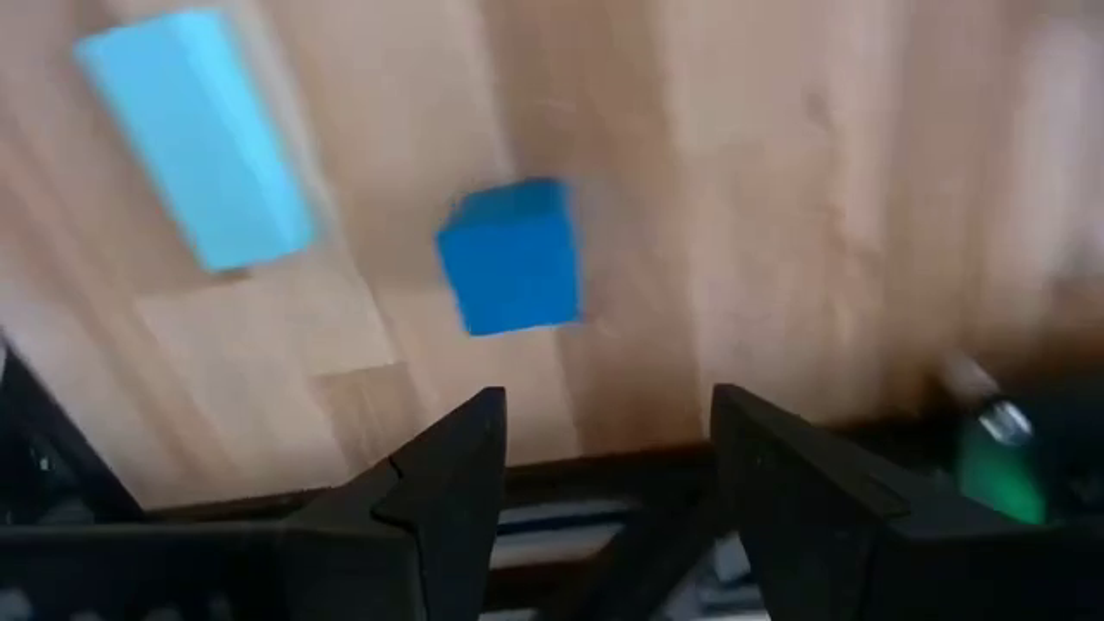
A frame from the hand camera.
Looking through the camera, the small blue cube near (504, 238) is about 0.13 meters away.
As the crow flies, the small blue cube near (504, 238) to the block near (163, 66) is 0.09 meters.
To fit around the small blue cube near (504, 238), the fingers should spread 0.03 meters.
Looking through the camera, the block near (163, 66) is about 0.13 meters away.
